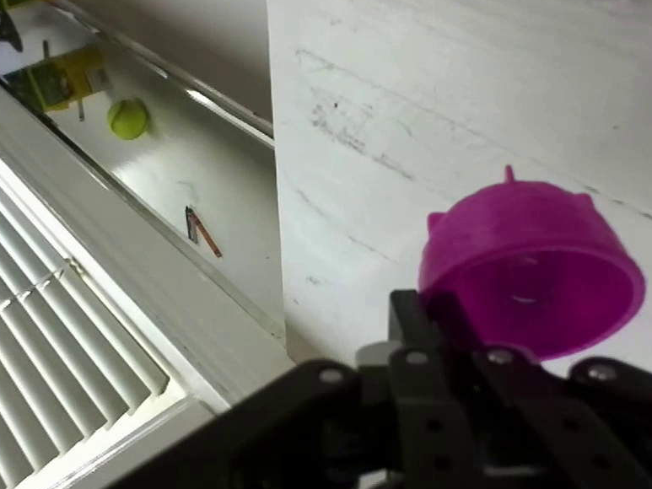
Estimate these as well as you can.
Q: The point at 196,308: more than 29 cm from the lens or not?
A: Yep.
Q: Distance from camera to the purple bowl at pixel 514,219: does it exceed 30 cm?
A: Nope.
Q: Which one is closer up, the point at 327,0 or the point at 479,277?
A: point at 479,277
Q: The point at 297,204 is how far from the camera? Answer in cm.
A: 37.4
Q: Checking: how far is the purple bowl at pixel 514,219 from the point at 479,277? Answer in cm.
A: 4.5
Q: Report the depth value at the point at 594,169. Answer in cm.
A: 21.2
